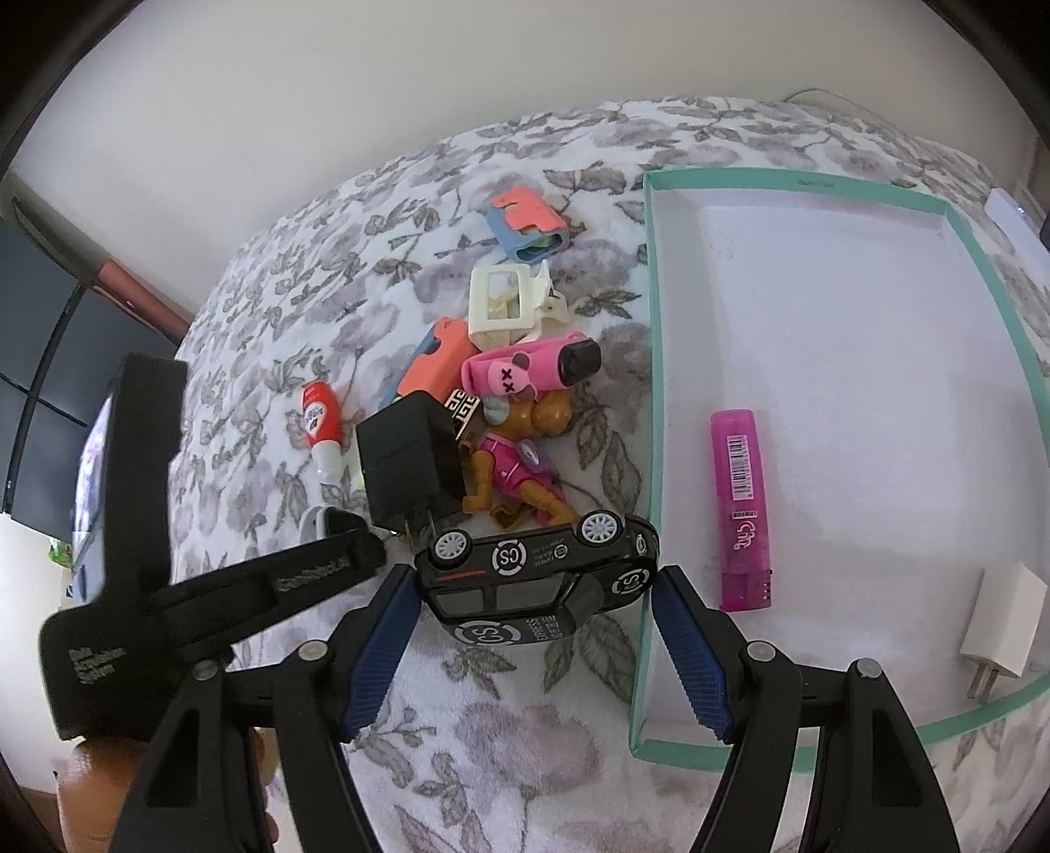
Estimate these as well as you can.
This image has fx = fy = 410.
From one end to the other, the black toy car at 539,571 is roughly 7 centimetres.
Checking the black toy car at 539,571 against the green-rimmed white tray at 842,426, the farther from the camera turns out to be the green-rimmed white tray.
